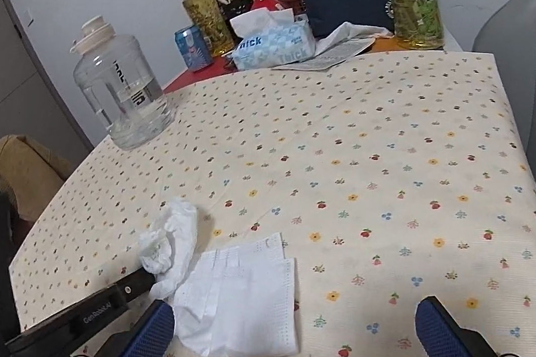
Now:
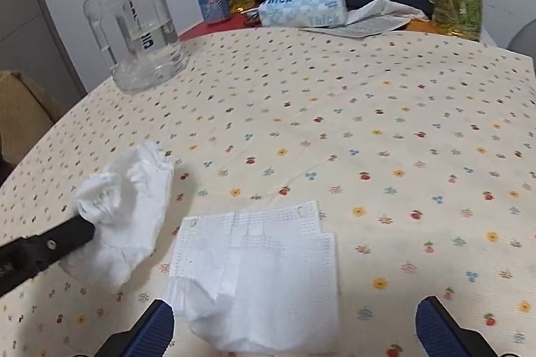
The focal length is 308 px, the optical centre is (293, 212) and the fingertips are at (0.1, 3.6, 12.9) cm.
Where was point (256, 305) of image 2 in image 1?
[232, 321]
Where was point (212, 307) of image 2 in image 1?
[199, 325]
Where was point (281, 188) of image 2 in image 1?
[252, 225]
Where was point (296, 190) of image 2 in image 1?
[264, 225]
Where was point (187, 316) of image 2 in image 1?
[181, 334]
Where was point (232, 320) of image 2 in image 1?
[213, 334]
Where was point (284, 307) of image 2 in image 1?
[253, 321]
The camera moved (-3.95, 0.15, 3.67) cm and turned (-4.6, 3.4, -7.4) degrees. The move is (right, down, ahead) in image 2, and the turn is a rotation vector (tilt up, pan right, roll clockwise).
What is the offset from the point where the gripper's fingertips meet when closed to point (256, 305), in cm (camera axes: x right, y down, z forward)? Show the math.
Same point in image 1: (232, 321)
Lens distortion: too large to triangulate
Depth by eye: about 15.4 cm
Right of the camera: about -1.9 cm
Down from the camera: about 4.8 cm
Offset = (right, down, depth) - fingertips = (-1.9, 4.8, 15.4) - (0.1, 3.6, 12.9) = (-2.0, 1.2, 2.5) cm
Between the fingers? no
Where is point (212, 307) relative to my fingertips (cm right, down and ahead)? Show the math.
Same point in image 1: (199, 325)
Lens distortion: too large to triangulate
Depth by eye: about 15.0 cm
Right of the camera: about -4.1 cm
Down from the camera: about 4.9 cm
Offset = (right, down, depth) - fingertips = (-4.1, 4.9, 15.0) - (0.1, 3.6, 12.9) = (-4.2, 1.3, 2.1) cm
Between the fingers? no
